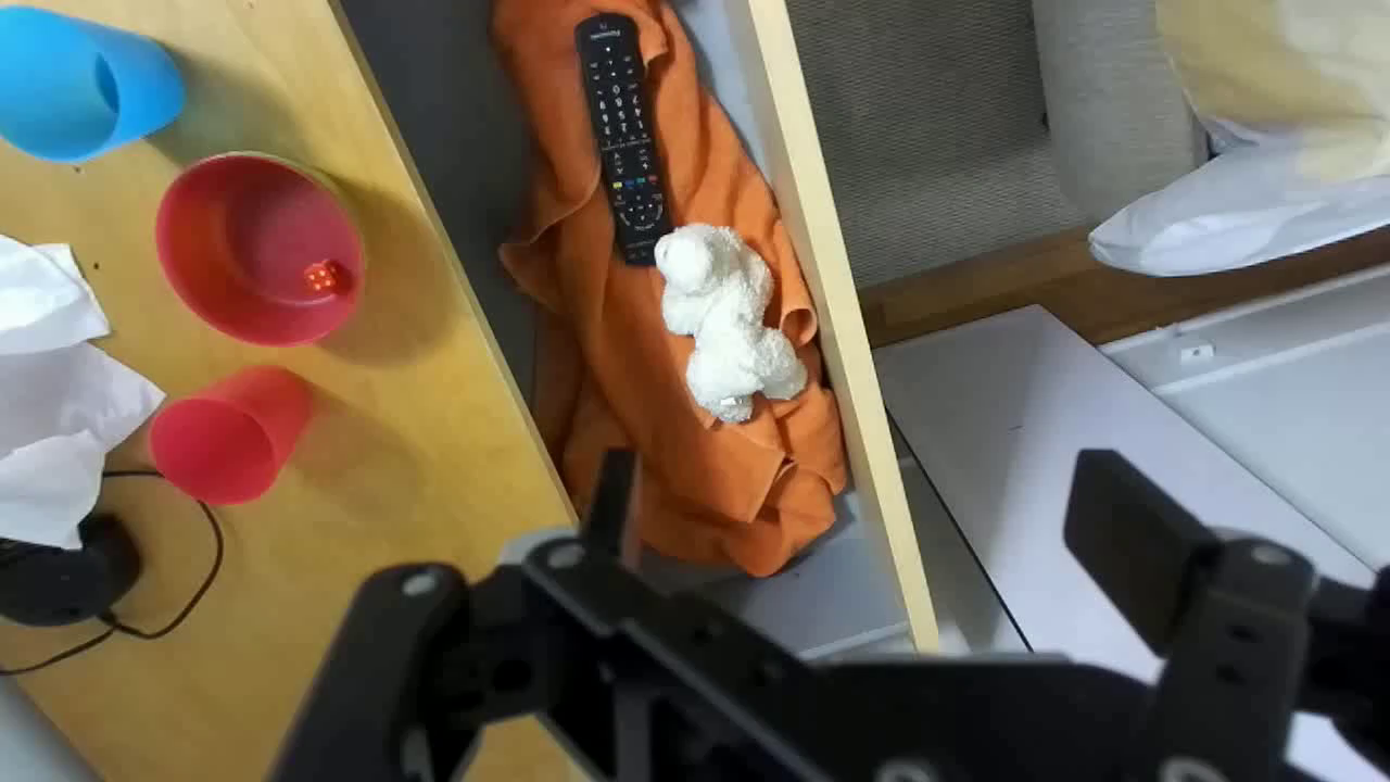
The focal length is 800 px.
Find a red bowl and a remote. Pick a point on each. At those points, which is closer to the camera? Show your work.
Red bowl: pixel (257, 240), depth: about 52.4 cm
Remote: pixel (605, 34), depth: about 66.8 cm
Compare the depths: 52.4 < 66.8
Closer to the camera: red bowl
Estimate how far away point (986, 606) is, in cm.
87.5
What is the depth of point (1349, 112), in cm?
72.2
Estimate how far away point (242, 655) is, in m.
0.664
